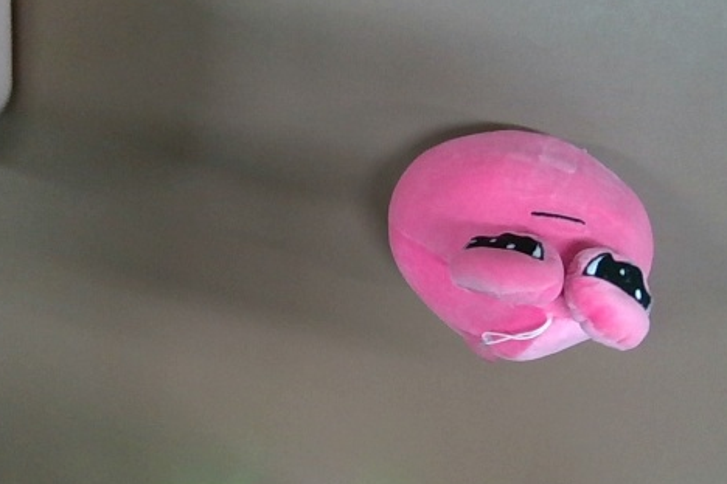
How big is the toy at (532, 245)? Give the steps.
Physical span ≈ 17.8 cm
Edge pixels: (390, 245), (653, 245)
Span in the image = 653 − 390 = 263 px
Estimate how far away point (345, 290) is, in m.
0.543
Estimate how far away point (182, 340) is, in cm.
59.4
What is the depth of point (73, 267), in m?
0.573
